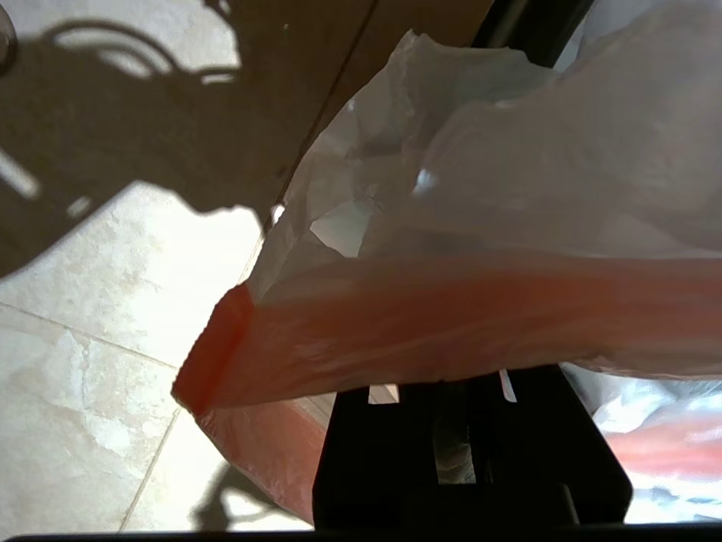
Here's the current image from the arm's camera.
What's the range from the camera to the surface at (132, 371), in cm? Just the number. 42.5
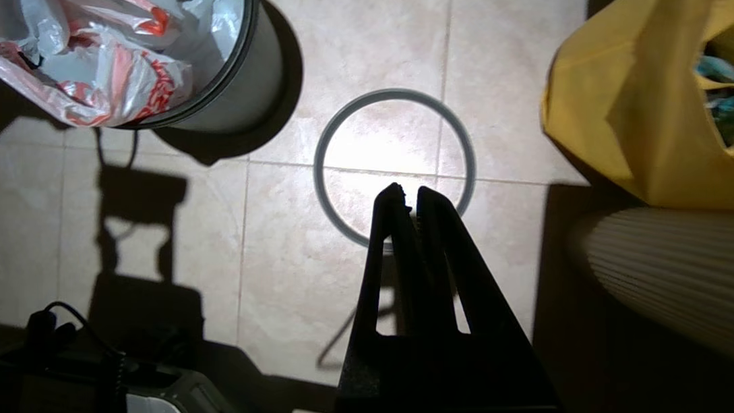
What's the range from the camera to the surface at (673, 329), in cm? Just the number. 49.7
